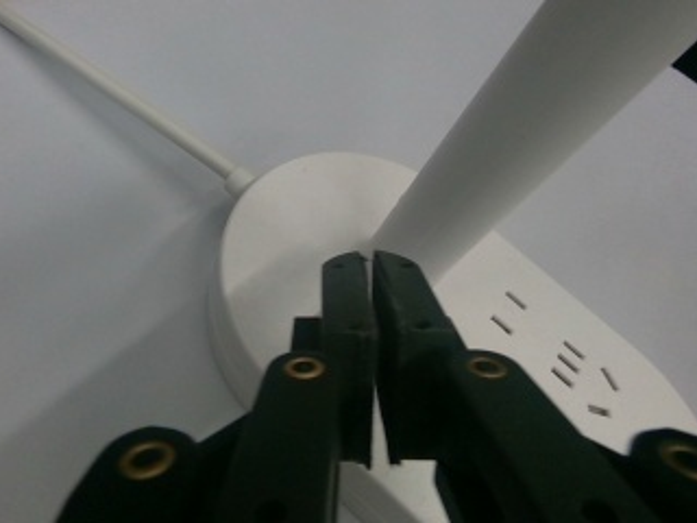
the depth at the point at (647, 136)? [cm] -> 32.3 centimetres or so.
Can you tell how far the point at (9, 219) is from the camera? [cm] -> 14.2 centimetres.
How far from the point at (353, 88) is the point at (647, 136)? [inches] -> Straight line: 8.4 inches.
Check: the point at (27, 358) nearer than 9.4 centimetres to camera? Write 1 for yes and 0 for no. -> 0
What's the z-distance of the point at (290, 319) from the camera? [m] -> Approximately 0.126 metres.
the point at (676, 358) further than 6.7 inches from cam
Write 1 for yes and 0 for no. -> 1
